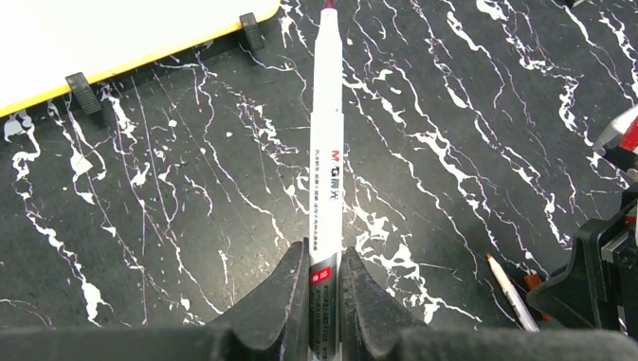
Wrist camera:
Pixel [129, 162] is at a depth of 34.4 cm.
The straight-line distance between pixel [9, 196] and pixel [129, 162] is 9.1 cm.
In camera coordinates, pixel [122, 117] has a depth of 35.5 cm.
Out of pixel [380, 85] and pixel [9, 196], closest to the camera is pixel [9, 196].
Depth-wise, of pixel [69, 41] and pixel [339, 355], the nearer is pixel [339, 355].
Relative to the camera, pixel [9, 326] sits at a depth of 29.3 cm.
